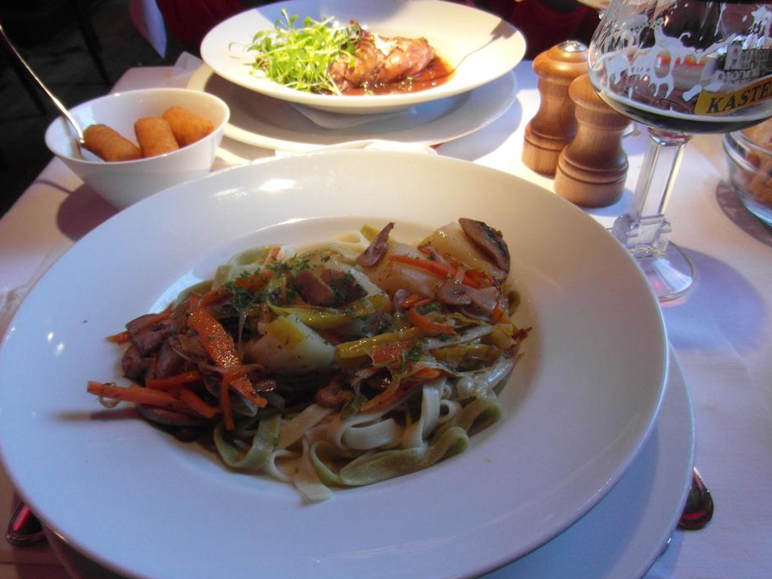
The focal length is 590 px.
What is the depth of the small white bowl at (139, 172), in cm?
43.2
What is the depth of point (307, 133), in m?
0.580
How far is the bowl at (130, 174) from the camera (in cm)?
43.2
